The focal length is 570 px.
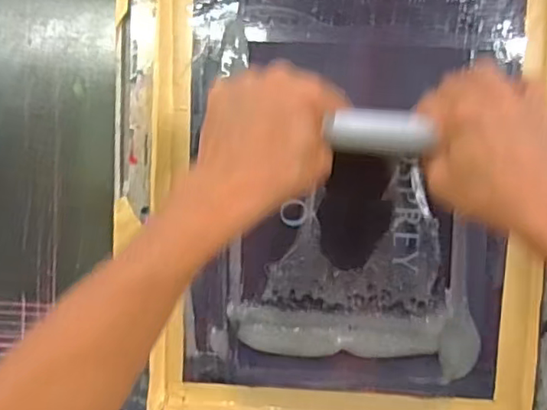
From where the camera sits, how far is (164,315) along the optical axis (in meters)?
0.350

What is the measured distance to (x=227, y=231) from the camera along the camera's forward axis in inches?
13.98

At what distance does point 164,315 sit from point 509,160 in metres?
0.230

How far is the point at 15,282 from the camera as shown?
561 millimetres

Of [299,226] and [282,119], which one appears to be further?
[299,226]

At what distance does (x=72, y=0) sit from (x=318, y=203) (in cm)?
29.4

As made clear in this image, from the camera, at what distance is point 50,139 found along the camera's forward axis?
0.555 meters

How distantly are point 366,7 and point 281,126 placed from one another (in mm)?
203

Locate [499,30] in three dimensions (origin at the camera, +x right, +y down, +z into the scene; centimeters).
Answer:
(20.3, -15.5, 49.3)

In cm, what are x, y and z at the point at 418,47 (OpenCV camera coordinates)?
(13.2, -14.1, 50.4)

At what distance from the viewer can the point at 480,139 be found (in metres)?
0.348

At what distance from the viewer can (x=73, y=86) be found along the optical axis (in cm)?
55.0

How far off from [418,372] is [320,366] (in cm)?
9.3

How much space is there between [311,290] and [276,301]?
0.035m

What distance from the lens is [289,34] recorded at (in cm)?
51.9

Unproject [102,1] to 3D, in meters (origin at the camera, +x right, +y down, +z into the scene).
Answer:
(-0.154, -0.187, 0.545)

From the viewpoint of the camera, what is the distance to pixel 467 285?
513 millimetres

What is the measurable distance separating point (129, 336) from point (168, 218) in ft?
0.236

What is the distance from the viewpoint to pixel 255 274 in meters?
0.539
